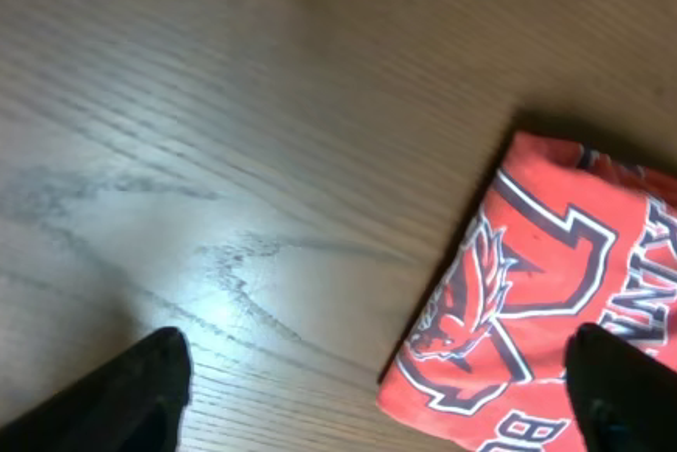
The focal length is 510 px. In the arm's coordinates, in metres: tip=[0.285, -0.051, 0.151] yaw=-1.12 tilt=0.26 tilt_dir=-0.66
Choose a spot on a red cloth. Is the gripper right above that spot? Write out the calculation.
Red cloth: at (601, 244)
Spot straight below the gripper: (299, 133)
Offset right in the image ~ 0.144 m
Offset up in the image ~ -0.054 m
Image right, in the arm's axes = (cos(yaw), sin(yaw)) = (cos(-1.12), sin(-1.12)) = (0.436, -0.900)
Image up, in the arm's axes = (-sin(yaw), cos(yaw)) = (0.900, 0.436)
Move = offset right * image right + offset up * image up = 0.144 * (0.436, -0.900) + (-0.054) * (0.900, 0.436) = (0.014, -0.153) m
New position = tip + move = (0.285, -0.051) + (0.014, -0.153) = (0.299, -0.204) m
Length of the move = sqrt(0.014**2 + (-0.153)**2) = 0.154 m
Lined up (within 0.02 m)? 0.154 >= 0.02, so no
